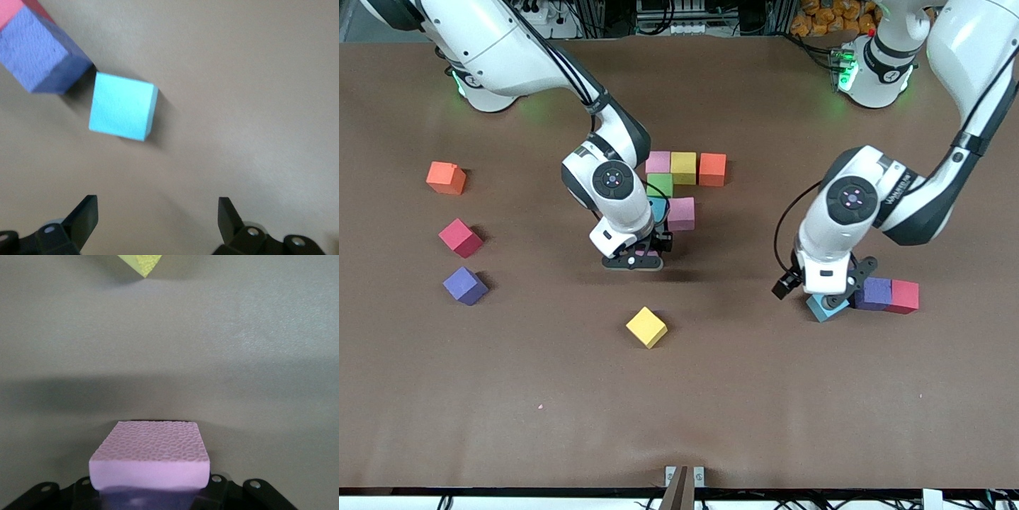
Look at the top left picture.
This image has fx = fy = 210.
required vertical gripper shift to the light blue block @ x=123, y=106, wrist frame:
up: 82mm
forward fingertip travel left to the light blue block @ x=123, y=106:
53mm
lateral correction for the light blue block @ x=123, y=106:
left
